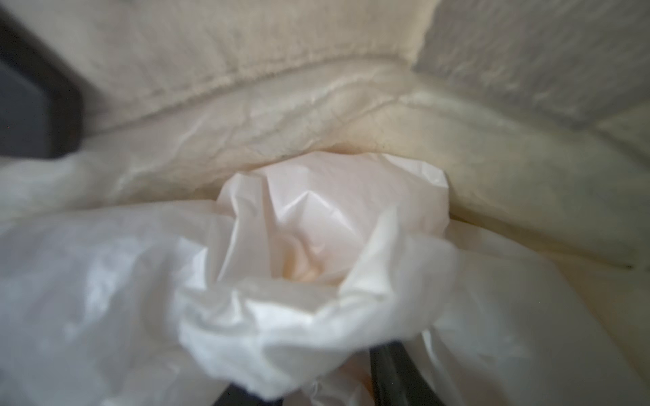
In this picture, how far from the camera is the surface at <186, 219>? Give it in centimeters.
6.8 centimeters

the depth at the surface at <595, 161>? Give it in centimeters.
5.2 centimeters

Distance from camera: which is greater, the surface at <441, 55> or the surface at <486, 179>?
the surface at <486, 179>

